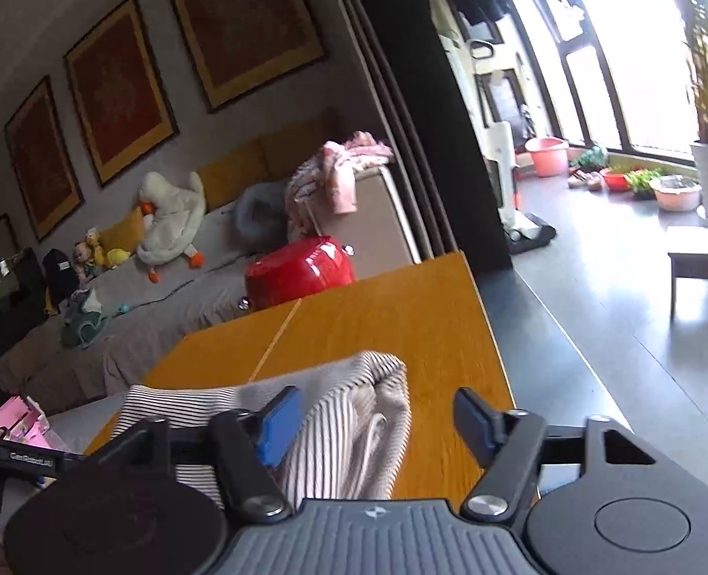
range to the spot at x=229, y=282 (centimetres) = 140
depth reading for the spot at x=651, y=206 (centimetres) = 170
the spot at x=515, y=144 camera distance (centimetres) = 356
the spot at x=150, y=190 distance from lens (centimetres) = 193
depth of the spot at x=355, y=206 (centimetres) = 103
